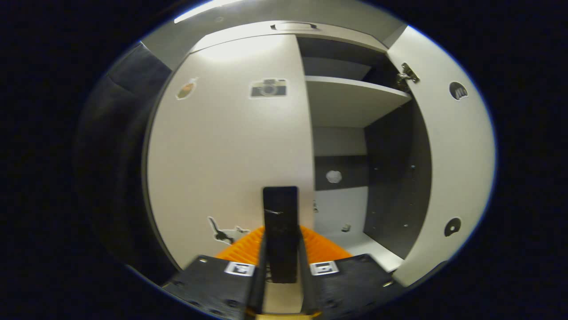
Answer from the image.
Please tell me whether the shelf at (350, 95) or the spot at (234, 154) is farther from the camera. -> The shelf at (350, 95).
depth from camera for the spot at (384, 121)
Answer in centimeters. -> 30.2 cm.
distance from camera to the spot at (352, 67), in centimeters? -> 31.2 cm.
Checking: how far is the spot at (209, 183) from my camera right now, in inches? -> 5.7 in.
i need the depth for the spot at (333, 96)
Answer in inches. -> 10.2 in.
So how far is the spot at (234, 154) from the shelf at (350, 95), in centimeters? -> 26.4 cm.
